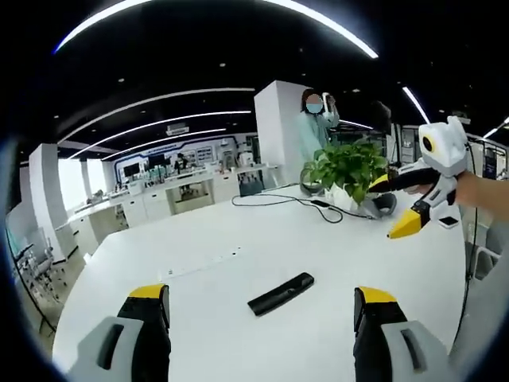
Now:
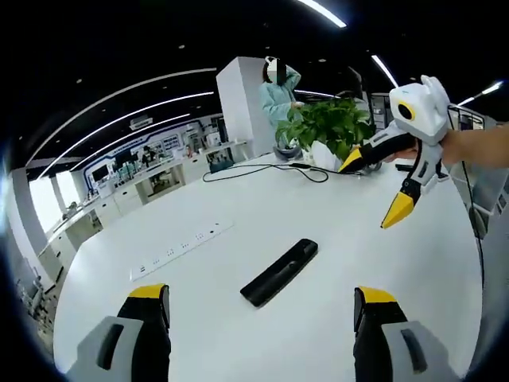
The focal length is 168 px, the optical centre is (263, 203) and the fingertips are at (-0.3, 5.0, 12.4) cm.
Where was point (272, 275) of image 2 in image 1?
[273, 295]
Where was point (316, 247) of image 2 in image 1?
[312, 280]
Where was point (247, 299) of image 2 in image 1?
[252, 310]
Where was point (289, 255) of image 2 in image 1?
[289, 284]
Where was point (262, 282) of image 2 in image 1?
[265, 299]
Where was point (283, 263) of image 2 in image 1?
[283, 289]
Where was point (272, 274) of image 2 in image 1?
[273, 294]
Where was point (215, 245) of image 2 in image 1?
[230, 266]
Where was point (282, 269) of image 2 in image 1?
[282, 293]
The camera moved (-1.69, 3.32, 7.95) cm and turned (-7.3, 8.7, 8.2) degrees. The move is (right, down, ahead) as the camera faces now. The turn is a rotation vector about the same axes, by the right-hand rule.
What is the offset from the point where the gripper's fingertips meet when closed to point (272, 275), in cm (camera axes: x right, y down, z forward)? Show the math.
Match in image 1: (273, 295)
Lens distortion: too large to triangulate
Estimated depth ≈ 23.4 cm
Right of the camera ≈ 1.3 cm
Down from the camera ≈ 10.7 cm
Offset = (right, down, depth) − fingertips = (1.3, 10.7, 23.4) − (-0.3, 5.0, 12.4) = (1.6, 5.7, 11.0) cm
Would the fingertips close on that exact spot? no
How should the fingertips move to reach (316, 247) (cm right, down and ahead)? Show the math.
Match in image 1: (312, 280)
Lens distortion: too large to triangulate
Estimated depth ≈ 27.0 cm
Right of the camera ≈ 9.0 cm
Down from the camera ≈ 7.5 cm
Offset = (right, down, depth) − fingertips = (9.0, 7.5, 27.0) − (-0.3, 5.0, 12.4) = (9.3, 2.5, 14.6) cm
Would the fingertips close on that exact spot? no
